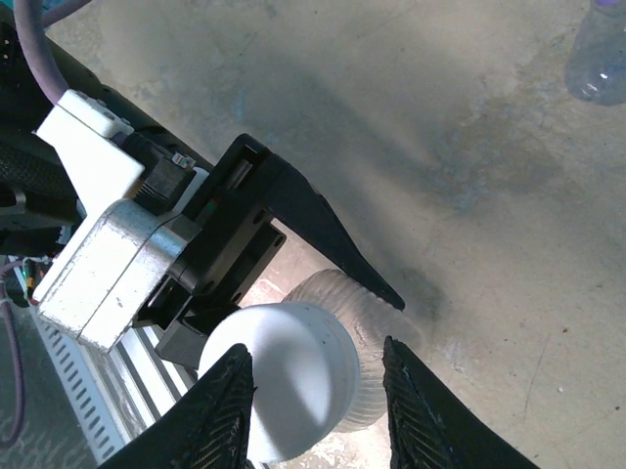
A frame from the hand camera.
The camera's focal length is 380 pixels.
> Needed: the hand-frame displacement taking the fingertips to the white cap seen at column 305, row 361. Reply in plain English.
0.3 cm left, 0.0 cm up and 0.0 cm forward to reach the white cap.
